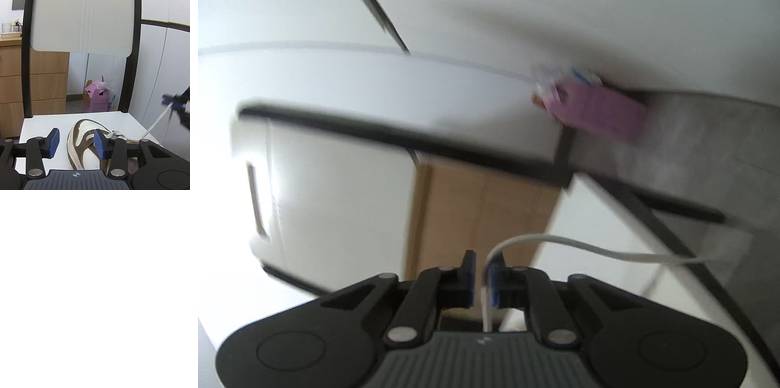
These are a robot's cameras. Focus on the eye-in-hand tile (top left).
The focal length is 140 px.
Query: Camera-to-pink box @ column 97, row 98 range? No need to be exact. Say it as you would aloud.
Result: Eight hundred ninety-six millimetres.
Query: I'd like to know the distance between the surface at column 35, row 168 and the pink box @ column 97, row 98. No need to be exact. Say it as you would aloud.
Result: Eight hundred thirty-nine millimetres.
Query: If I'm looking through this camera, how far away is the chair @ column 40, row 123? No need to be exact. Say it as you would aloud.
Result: Three hundred fifty-three millimetres.
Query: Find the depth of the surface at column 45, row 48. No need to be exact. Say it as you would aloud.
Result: Three hundred thirty millimetres.
